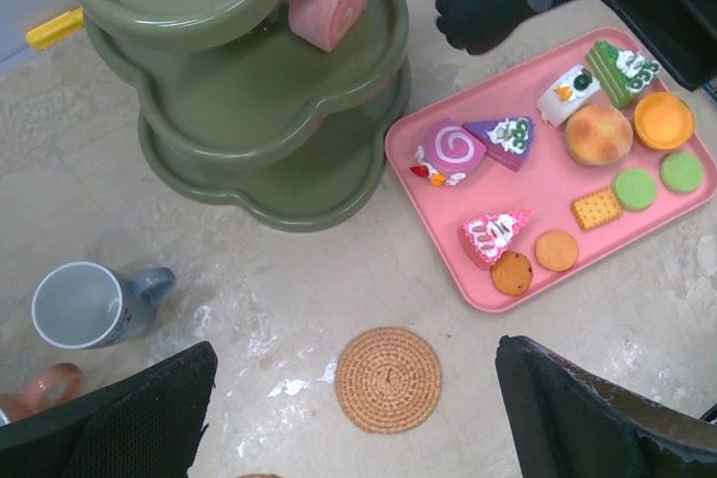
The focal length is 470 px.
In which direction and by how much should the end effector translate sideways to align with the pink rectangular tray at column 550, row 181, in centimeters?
17.7 centimeters to the right
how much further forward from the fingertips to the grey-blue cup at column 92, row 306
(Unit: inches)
6.9 inches
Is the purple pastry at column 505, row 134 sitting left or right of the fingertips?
right
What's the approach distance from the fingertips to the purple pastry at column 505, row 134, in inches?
12.6 inches
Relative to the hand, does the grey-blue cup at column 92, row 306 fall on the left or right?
left
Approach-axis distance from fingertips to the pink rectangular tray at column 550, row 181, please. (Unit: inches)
12.4 inches
